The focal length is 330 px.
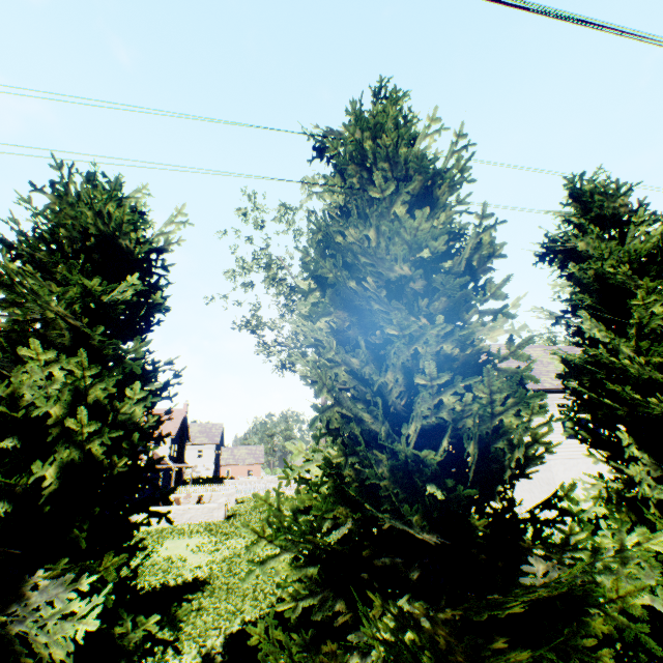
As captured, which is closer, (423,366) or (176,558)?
(423,366)

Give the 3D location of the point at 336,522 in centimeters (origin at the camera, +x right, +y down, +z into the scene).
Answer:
(7, 289, 501)

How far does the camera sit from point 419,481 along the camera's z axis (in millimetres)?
4027

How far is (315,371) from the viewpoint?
160 inches

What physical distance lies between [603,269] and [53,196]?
9922 millimetres

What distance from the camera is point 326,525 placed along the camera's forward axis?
4.97 metres

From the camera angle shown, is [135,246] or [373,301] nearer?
[373,301]

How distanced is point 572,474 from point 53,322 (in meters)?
20.6

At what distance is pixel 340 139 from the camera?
701 centimetres

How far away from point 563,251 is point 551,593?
7719mm

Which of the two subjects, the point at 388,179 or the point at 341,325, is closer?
the point at 341,325

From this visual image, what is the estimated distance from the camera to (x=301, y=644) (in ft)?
14.4

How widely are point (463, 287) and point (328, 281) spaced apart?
241 centimetres

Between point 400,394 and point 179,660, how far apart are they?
7626 millimetres

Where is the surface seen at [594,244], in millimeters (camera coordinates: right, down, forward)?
(5948, -1959, 7508)

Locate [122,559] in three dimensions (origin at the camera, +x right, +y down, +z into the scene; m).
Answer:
(-2.27, 2.48, 3.60)

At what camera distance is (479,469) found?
15.3ft

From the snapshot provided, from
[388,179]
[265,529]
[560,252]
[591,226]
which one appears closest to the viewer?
[265,529]

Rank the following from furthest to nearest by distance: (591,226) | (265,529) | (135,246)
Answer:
(591,226) > (135,246) > (265,529)

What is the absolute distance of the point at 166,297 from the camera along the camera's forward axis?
5871 millimetres

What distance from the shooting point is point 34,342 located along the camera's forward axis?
11.9ft

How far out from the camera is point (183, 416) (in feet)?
161

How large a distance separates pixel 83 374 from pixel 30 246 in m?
2.67
